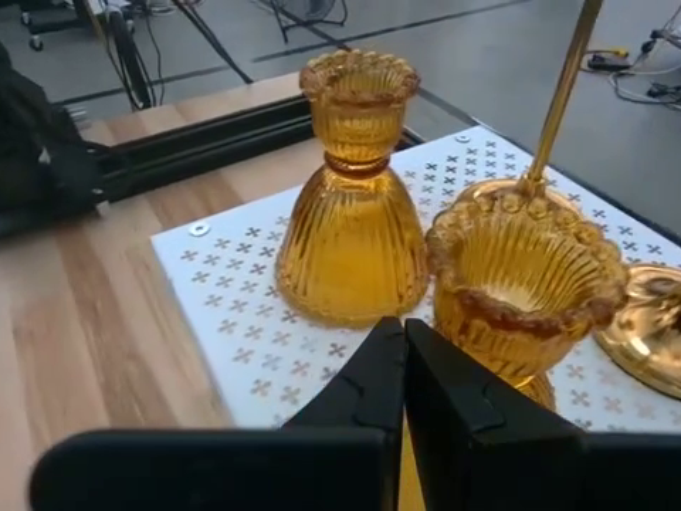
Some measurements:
Of point 82,364 and point 231,163, which sits deeper in the scene?
Answer:
point 231,163
Tell me how far into the scene point 586,142 sits, measured from the camera. Answer in inches. No need to be exact. Digits only.
Answer:
80
Point 199,182 — depth in inches? No need to be exact. Digits only.
Answer:
19
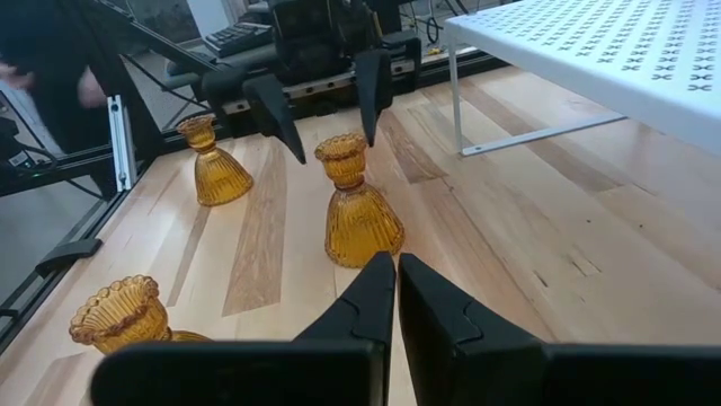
Of point 621,87 and point 535,246, which sits deeper in the scene?
Answer:
point 535,246
Tell me how far into the scene point 522,51 sits, measured from the camera. Answer in inches. No need to be exact. Digits only.
Answer:
8
Point 26,288 — depth in inches? No need to be exact. Digits only.
Answer:
14
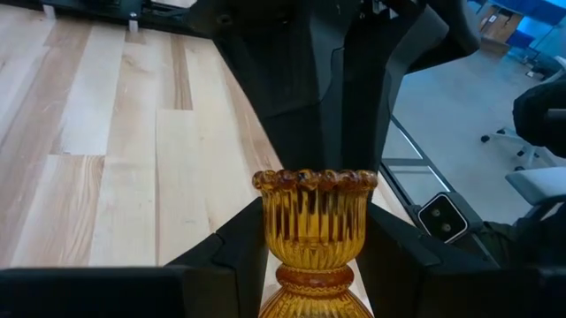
Of point 493,187 and point 126,162, which sits deeper in the scene?
Answer:
point 493,187
Tell me how far into the scene point 97,119 sits, measured from the camera. Answer in inches. No need to be exact. Digits only.
Answer:
13
Point 41,227 — depth in inches? No need to be exact. Digits only.
Answer:
9
